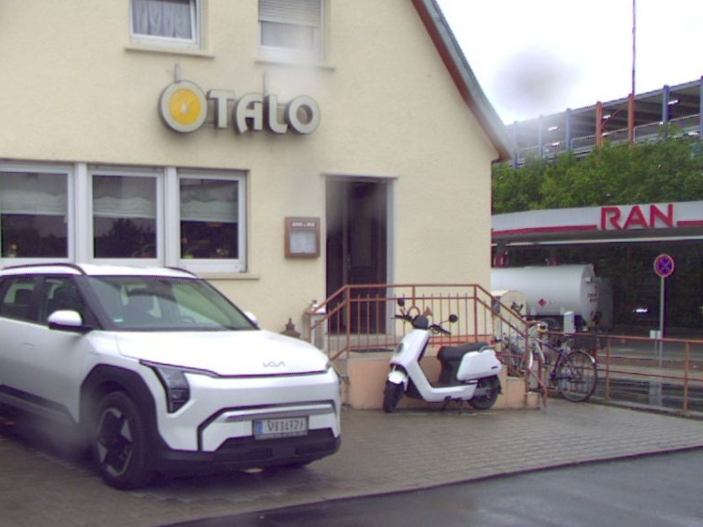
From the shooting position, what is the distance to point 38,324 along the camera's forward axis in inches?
283

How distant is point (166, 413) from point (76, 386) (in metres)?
1.11

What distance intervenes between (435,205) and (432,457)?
5931mm

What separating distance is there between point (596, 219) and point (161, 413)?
3444 centimetres

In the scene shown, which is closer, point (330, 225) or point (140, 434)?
point (140, 434)

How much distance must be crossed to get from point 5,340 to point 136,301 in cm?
124

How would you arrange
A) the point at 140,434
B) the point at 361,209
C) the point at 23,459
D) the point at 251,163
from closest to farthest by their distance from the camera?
the point at 140,434
the point at 23,459
the point at 251,163
the point at 361,209

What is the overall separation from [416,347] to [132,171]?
13.2 feet

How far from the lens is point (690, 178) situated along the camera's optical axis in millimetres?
53852

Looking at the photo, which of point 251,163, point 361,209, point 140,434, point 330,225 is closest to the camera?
point 140,434

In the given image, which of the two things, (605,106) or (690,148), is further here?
(605,106)

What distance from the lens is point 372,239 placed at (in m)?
13.6

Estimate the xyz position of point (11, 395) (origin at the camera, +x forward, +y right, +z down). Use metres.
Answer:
(7.43, -2.95, 1.10)

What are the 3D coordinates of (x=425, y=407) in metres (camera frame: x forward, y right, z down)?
(11.33, 0.86, 1.69)

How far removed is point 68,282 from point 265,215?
16.1 feet

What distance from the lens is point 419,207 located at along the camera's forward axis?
13.2m

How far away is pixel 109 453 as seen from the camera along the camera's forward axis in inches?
247

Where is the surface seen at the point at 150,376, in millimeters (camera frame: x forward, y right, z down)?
(5884, -1335, 725)

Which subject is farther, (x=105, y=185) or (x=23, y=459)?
(x=105, y=185)

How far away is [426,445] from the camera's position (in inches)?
338

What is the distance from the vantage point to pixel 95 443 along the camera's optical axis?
6.39 metres

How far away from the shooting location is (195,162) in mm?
11295

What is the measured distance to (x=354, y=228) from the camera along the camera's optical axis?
549 inches
